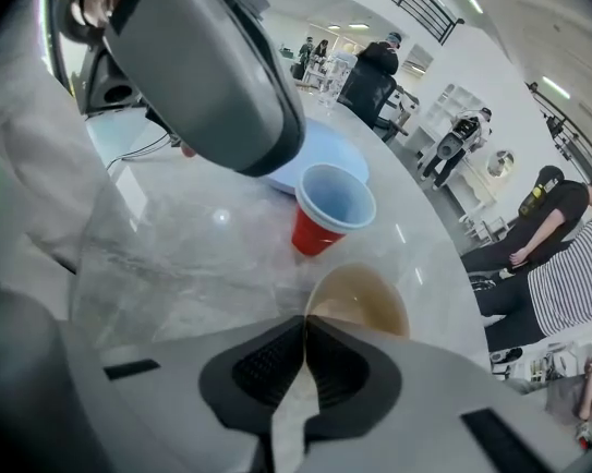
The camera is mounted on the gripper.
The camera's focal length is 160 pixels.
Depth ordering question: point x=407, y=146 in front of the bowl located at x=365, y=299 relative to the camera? No
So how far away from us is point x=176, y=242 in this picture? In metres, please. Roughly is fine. About 0.16 m
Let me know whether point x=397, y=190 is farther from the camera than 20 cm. Yes
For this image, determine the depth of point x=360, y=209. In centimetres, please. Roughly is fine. About 15 cm
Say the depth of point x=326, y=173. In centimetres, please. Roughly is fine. About 15 cm
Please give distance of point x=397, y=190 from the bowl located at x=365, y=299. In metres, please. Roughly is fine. About 0.32 m
